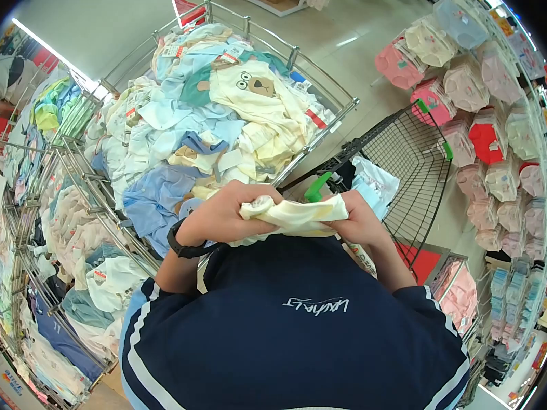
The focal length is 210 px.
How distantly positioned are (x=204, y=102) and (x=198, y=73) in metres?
0.10

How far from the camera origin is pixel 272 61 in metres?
0.64

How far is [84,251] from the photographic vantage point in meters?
0.47

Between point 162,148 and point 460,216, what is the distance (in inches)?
118.85

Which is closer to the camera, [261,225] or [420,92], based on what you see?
[261,225]

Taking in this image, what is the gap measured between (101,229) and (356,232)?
69.8cm

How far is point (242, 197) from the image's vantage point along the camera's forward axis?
0.848 feet

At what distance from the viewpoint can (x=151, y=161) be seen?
55.1 centimetres

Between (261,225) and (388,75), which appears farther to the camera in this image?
(388,75)

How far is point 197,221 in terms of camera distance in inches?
10.13

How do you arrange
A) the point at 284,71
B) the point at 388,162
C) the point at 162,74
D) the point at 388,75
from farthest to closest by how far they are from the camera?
the point at 388,75
the point at 388,162
the point at 284,71
the point at 162,74

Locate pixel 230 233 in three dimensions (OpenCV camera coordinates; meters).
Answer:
(-0.053, 0.035, 0.253)

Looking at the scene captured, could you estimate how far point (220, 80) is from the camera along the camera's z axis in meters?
0.55

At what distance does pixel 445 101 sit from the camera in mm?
1029

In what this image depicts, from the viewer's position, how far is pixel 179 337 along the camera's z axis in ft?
0.56

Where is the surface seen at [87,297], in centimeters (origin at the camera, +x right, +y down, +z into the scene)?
(-67.9, 32.4, 48.2)

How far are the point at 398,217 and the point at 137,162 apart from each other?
1.14 meters

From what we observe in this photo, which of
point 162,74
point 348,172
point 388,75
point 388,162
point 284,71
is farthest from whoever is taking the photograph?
point 388,75

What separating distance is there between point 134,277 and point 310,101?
823 mm

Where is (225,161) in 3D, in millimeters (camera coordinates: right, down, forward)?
(-138, -128, 596)

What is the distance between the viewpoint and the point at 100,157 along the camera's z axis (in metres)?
0.53

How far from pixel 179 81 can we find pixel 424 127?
3.801ft

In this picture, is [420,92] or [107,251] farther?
[420,92]
